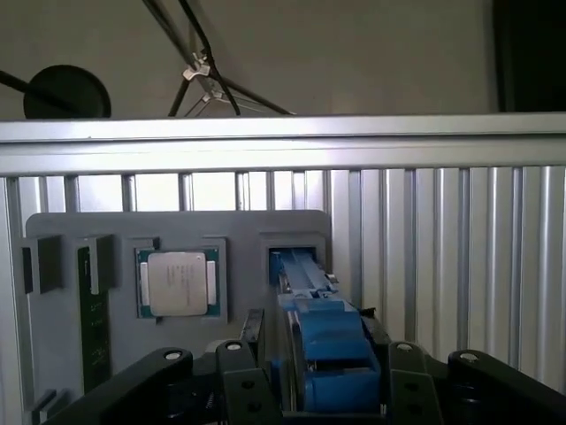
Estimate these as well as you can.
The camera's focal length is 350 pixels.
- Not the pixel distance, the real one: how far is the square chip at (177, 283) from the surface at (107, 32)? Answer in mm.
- 1078mm
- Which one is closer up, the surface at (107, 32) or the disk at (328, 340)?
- The disk at (328, 340)
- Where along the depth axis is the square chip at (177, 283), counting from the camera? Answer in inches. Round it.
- 9in
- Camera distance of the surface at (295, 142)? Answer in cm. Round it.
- 25cm
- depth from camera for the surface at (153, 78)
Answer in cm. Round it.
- 102cm
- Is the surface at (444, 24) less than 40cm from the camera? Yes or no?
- No
